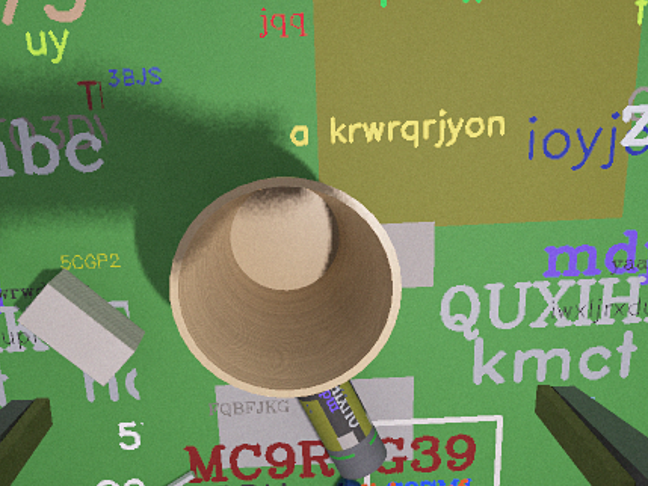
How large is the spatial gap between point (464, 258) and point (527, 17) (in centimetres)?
10.8

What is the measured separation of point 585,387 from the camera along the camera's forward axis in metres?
0.34

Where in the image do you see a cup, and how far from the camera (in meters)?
[286,287], 0.312 meters

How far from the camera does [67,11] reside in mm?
281

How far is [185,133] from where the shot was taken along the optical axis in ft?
0.97

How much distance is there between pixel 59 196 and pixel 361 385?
170 mm

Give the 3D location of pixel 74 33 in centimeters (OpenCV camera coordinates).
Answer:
(-10.6, -8.9, 28.3)

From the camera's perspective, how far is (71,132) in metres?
0.29

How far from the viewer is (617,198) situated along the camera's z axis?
0.32 metres

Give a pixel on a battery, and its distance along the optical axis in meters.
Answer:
[346,430], 0.307 meters

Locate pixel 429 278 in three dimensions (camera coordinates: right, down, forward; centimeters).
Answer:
(5.0, 1.7, 31.9)

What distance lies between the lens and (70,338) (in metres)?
0.29

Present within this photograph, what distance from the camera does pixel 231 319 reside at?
0.878 ft

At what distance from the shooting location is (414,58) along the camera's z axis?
294 millimetres

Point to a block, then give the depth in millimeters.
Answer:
(82, 326), 289 millimeters
